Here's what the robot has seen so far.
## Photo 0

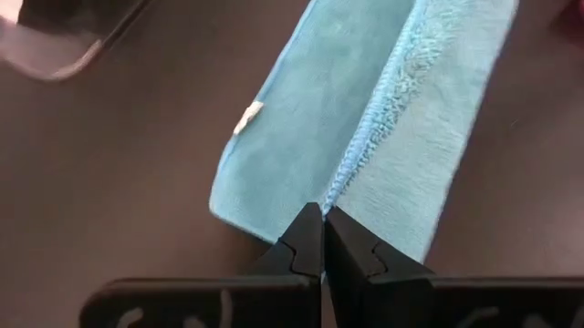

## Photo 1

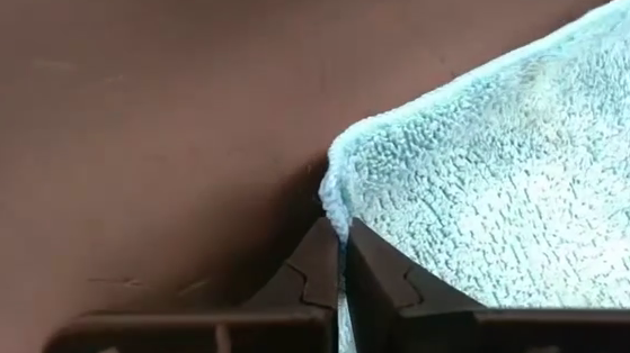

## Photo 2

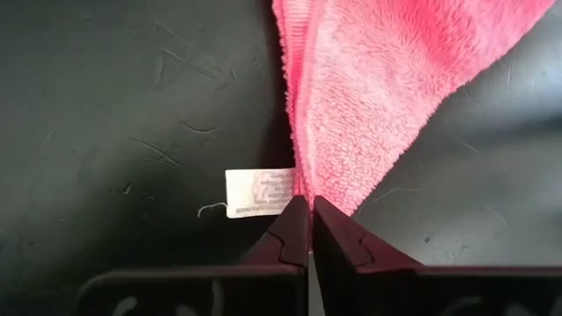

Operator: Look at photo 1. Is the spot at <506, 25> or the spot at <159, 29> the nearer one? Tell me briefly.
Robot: Should be the spot at <159, 29>.
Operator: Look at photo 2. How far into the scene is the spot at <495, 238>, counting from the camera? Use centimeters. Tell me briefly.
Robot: About 19.3 cm from the camera.
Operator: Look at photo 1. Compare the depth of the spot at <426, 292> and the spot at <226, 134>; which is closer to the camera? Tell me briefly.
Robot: the spot at <426, 292>
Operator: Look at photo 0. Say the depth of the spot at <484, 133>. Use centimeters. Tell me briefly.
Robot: 22.0 cm, roughly.
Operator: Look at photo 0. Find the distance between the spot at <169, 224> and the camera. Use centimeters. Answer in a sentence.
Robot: The spot at <169, 224> sits about 17.7 cm away.
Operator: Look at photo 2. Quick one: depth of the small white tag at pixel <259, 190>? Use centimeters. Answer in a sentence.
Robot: It's roughly 12.1 cm from the lens.
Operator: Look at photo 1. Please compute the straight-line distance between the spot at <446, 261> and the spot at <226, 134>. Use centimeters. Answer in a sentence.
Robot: My estimate is 9.0 cm.
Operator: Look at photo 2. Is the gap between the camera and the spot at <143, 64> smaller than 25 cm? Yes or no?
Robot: Yes.
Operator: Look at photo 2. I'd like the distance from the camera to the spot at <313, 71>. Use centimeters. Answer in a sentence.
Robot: It's roughly 12.2 cm from the lens.
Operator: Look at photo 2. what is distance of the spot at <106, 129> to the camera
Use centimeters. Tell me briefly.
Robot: Around 10.1 cm.
